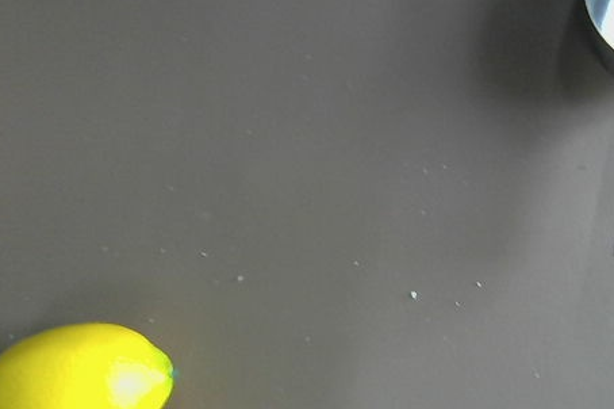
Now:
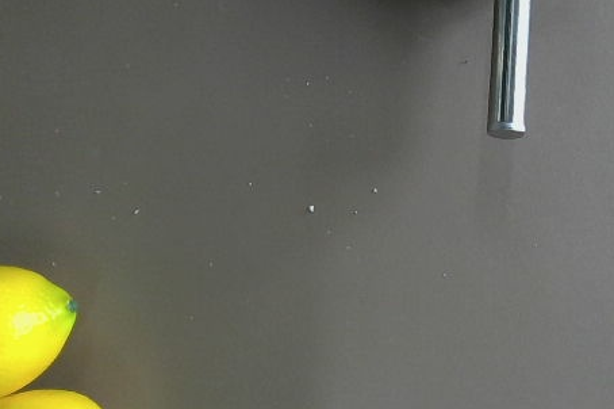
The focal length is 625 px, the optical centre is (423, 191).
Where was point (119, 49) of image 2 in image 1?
[242, 112]
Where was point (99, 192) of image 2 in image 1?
[205, 254]
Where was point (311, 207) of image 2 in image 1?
[413, 294]
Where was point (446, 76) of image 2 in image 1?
[563, 180]
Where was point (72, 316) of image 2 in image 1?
[171, 382]
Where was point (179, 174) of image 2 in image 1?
[286, 245]
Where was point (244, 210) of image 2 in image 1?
[346, 289]
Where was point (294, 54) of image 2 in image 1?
[415, 139]
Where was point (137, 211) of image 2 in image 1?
[240, 277]
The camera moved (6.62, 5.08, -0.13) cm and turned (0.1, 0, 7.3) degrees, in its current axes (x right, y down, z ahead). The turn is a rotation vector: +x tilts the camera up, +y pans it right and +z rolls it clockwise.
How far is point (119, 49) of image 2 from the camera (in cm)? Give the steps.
Match in image 1: (242, 112)
Lens distortion: small
Without the rotation = (242, 112) rotated by (-0.1, 0, -7.3) degrees = (234, 137)
Shift in x = 234 - 119 = 115 px
Pixels from centre = 234 - 423 = -189 px
Depth = (focal length * move right - pixels from centre * move ahead) / shift = (625 * 6.62 - (-189) * (-0.13)) / 115 = (4137.5 - 24.57) / 115 = 4112.93 / 115 = 35.8 cm
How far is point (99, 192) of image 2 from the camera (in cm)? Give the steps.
Match in image 1: (205, 254)
Lens distortion: small
Without the rotation = (205, 254) rotated by (-0.1, 0, -7.3) degrees = (215, 282)
Shift in x = 215 - 99 = 116 px
Pixels from centre = 215 - 423 = -208 px
Depth = (focal length * move right - pixels from centre * move ahead) / shift = (625 * 6.62 - (-208) * (-0.13)) / 116 = (4137.5 - 27.04) / 116 = 4110.46 / 116 = 35.4 cm
